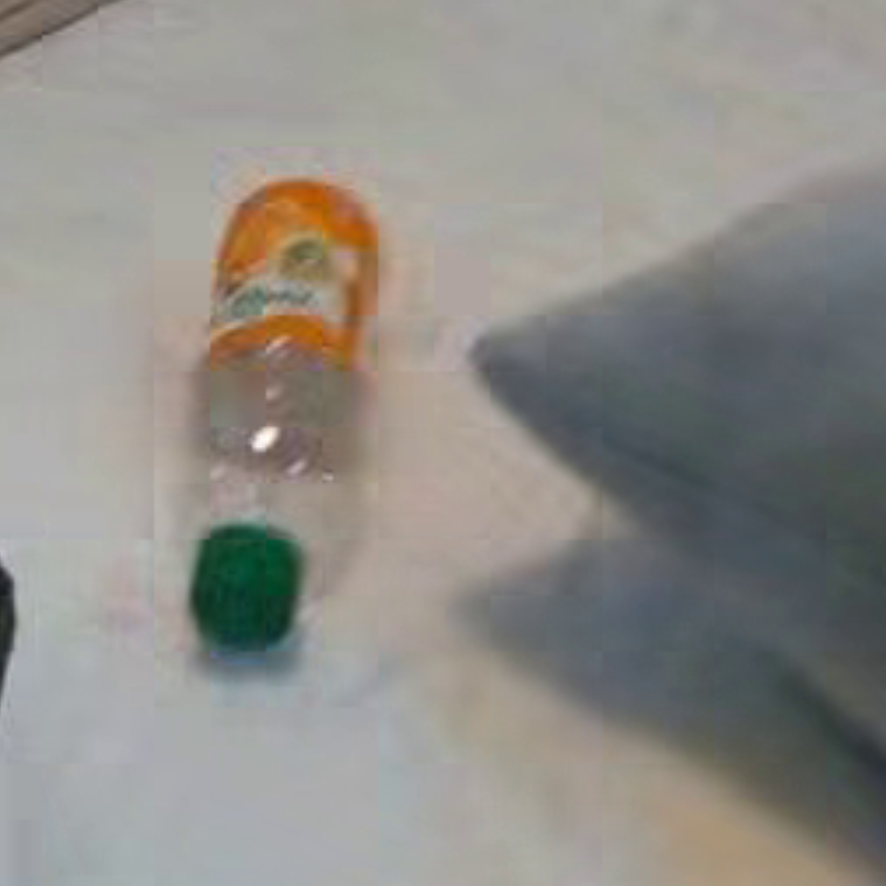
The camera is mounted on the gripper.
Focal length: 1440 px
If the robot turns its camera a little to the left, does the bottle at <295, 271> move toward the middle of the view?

Yes

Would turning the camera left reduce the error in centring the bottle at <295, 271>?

Yes

